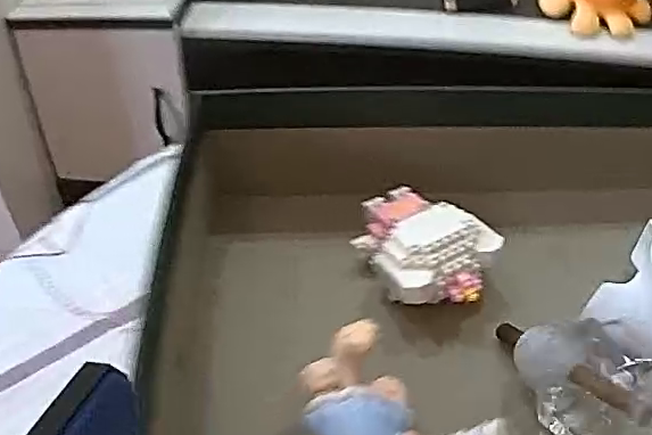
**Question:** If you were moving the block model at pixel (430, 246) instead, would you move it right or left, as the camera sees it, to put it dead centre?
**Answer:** Left

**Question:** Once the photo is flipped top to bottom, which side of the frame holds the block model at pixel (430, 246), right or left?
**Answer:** Right

